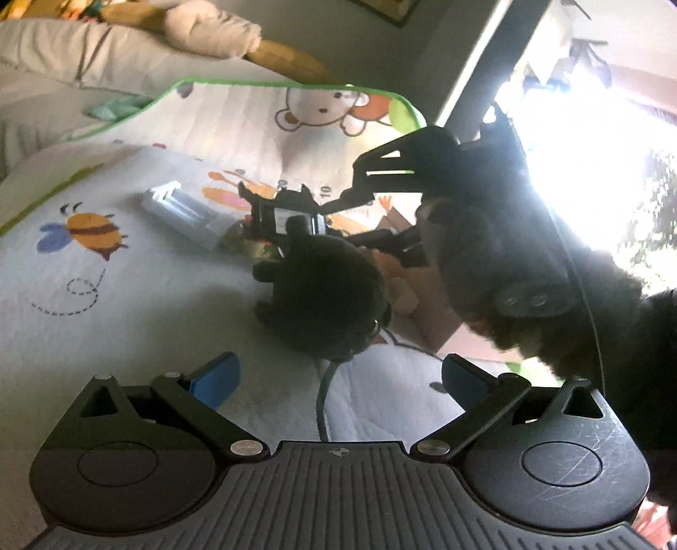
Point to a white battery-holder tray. (182, 211)
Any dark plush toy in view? yes
